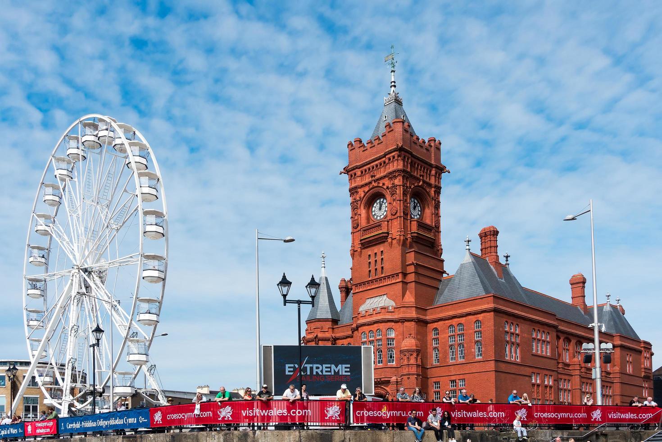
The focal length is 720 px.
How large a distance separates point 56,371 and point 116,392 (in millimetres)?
6341

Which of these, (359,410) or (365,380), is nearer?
(359,410)

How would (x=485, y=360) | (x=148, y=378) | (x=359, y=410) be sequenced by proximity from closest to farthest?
1. (x=359, y=410)
2. (x=148, y=378)
3. (x=485, y=360)

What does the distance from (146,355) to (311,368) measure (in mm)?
11712

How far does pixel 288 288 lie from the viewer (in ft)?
88.1

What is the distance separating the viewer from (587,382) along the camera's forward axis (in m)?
70.3

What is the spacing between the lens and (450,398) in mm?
29828

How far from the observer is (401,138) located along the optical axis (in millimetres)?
64875

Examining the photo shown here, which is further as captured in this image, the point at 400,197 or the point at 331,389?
the point at 400,197

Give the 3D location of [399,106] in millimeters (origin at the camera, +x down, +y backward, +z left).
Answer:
(-11249, -70875, -6696)

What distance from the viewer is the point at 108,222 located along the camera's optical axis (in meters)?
46.1

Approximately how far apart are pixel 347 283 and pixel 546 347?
22.3 m

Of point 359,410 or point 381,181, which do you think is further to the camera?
point 381,181

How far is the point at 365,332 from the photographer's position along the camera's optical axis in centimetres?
6259

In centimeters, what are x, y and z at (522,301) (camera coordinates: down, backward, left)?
(747, -6712, -1781)

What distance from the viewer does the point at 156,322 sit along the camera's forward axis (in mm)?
44219

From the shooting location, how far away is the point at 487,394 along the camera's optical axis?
2192 inches

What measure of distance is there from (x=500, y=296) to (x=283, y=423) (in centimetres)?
3805

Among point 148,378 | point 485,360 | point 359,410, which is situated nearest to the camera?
point 359,410

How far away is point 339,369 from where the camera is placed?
49969mm

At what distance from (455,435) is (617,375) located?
192ft

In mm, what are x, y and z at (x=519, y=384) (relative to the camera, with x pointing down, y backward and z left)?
(13196, -58375, -15199)

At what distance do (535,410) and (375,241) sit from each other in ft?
120
